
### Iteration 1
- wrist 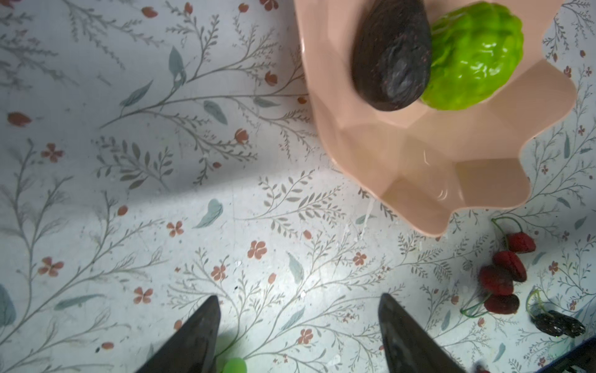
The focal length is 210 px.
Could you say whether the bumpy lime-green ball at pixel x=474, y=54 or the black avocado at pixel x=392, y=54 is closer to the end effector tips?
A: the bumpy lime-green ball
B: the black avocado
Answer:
B: the black avocado
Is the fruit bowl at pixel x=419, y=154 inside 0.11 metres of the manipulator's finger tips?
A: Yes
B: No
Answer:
B: No

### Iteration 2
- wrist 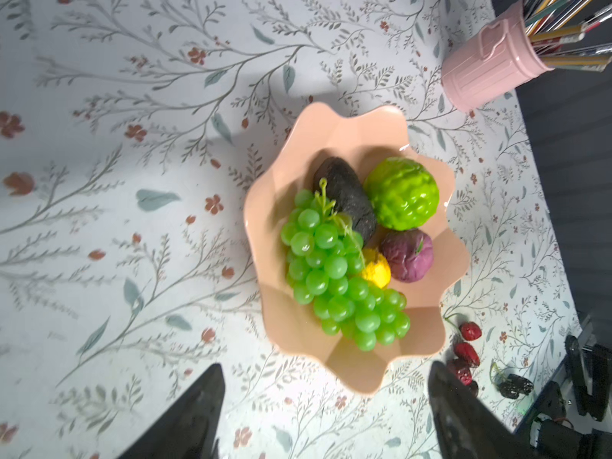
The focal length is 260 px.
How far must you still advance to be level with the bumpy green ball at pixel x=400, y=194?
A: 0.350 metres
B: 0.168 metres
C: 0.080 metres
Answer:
B: 0.168 metres
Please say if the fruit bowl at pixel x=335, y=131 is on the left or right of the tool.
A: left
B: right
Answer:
B: right
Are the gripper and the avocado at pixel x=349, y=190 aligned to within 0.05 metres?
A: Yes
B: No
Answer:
A: Yes
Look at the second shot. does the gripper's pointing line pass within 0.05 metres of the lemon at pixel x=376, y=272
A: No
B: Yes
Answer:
A: No
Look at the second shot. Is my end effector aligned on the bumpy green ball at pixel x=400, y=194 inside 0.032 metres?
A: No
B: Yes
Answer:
A: No
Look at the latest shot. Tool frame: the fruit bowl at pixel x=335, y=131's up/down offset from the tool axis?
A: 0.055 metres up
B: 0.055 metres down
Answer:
A: 0.055 metres up
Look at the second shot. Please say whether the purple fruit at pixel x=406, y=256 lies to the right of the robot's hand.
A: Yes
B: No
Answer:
A: Yes
